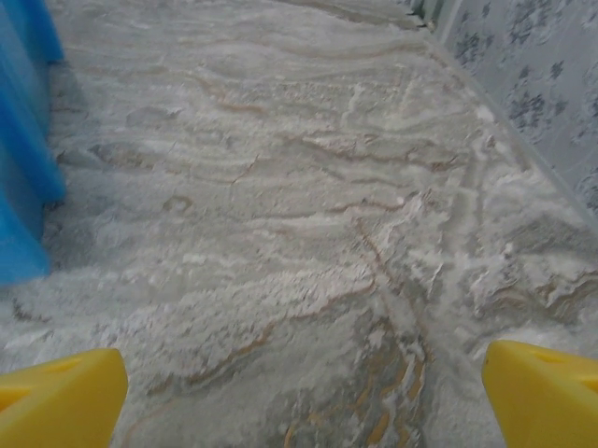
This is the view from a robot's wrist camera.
**Question:** Are the gripper fingertips closer than 35 centimetres to the blue bin at (32,182)?
**Answer:** yes

